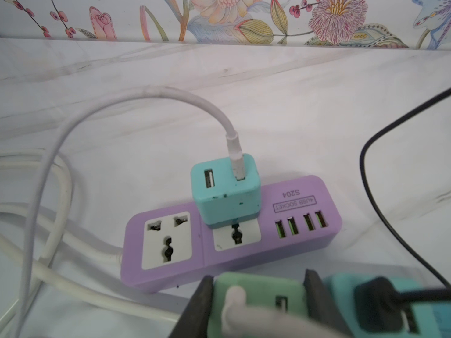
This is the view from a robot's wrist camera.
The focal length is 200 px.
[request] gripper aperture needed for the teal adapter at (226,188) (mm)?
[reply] 39 mm.
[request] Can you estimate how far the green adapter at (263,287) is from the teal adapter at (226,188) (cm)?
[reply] 5.3 cm.
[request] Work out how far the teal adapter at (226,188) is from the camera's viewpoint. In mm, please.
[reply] 118 mm.
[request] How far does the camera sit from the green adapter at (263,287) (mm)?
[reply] 85 mm.
